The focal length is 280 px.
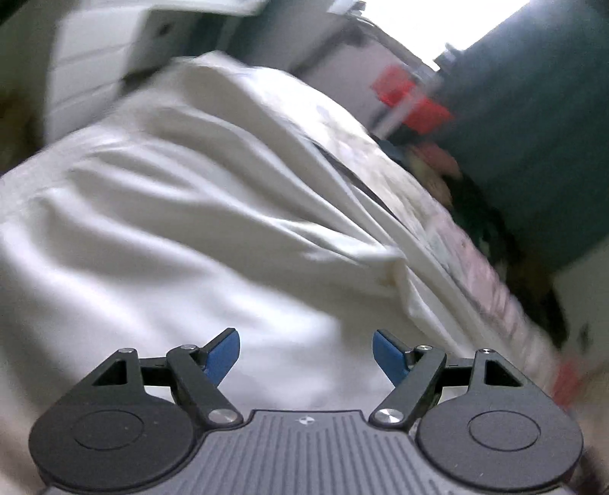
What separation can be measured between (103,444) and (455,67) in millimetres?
1867

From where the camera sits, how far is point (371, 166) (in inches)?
21.60

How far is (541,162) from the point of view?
1.279 meters

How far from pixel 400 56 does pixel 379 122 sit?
674 millimetres

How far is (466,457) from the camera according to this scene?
41 mm

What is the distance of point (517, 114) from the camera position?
1193 mm

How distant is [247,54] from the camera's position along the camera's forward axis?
57.57 inches

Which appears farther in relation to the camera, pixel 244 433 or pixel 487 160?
pixel 487 160

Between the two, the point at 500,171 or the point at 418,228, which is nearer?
the point at 418,228

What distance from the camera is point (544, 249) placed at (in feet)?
5.188

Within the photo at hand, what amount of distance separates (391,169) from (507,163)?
139.4 cm

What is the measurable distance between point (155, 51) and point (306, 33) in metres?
0.942

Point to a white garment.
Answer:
(182, 228)

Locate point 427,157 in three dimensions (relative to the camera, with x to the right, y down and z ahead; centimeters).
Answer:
(63.2, -57.3, 135.1)

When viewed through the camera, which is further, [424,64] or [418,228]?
[424,64]

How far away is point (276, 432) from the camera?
5.5 centimetres

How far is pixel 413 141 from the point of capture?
1433 mm

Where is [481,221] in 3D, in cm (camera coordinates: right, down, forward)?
(93.4, -23.7, 132.4)
